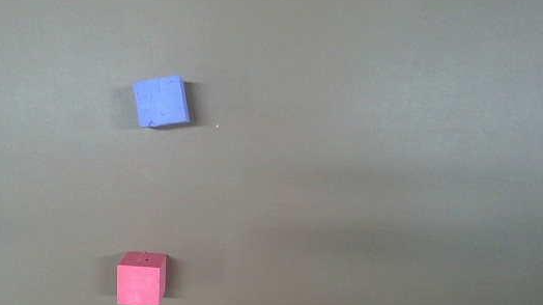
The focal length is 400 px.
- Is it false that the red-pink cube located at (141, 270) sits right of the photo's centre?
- Yes
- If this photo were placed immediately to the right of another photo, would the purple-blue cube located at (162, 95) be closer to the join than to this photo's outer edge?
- Yes
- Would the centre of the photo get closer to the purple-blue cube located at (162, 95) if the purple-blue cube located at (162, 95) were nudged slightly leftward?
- No
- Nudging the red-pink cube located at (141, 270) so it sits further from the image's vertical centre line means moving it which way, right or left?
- Left
